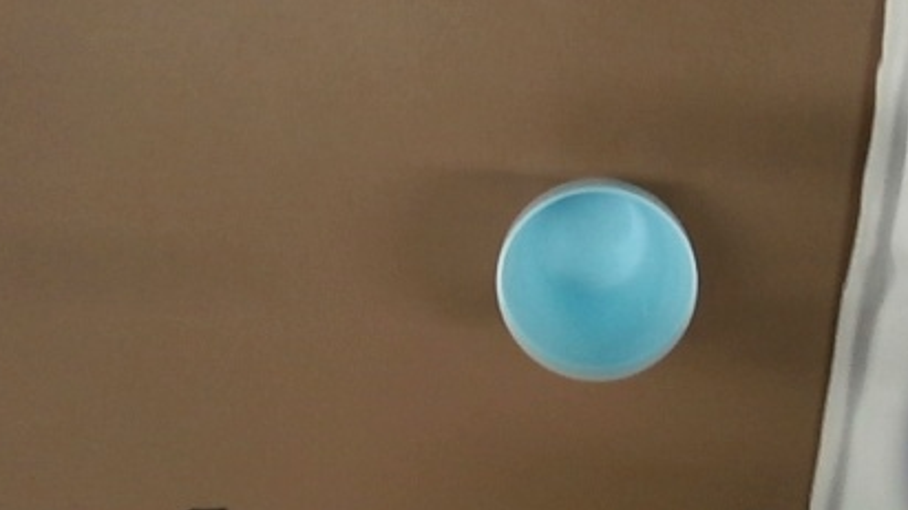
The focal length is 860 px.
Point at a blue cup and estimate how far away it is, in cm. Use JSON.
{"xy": [597, 272], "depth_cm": 39.7}
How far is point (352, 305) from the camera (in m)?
0.413
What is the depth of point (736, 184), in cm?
39.7
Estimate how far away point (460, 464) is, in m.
0.427
